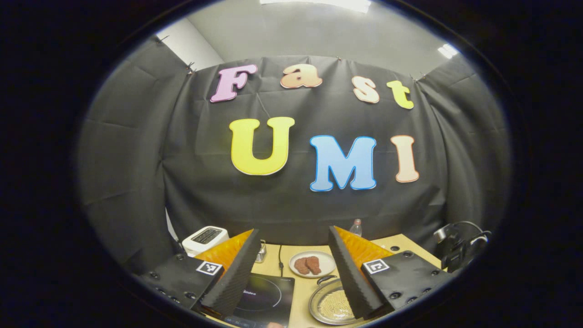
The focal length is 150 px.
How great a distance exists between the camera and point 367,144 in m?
0.685

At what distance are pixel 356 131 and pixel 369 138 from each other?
0.273ft

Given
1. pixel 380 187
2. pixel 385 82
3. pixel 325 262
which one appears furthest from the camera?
pixel 385 82

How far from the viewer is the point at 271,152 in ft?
2.372

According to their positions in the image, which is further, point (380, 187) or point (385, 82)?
point (385, 82)

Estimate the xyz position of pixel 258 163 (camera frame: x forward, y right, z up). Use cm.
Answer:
(70.7, -16.1, 1.2)

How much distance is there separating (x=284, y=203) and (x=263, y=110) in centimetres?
58.0

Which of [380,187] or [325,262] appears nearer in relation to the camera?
[325,262]

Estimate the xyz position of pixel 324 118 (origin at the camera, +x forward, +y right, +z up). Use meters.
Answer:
(0.724, 0.181, 0.283)

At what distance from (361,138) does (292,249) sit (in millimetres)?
768

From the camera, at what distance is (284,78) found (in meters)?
0.786

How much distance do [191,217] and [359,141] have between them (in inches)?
45.42

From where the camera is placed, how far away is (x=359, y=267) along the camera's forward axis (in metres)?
0.067

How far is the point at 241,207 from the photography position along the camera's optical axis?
2.356ft

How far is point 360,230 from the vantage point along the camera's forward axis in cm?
56.4

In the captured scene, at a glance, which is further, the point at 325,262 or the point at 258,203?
the point at 258,203

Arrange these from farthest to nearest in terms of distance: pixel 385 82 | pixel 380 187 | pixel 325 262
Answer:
pixel 385 82 > pixel 380 187 > pixel 325 262

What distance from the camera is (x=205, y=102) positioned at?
747 millimetres

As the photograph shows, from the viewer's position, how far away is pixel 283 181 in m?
0.702

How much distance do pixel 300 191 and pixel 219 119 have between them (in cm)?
64.6

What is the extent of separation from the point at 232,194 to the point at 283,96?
68.0 cm

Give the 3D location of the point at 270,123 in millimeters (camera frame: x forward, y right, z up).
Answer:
(720, -105, 246)

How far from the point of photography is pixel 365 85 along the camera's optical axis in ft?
2.497
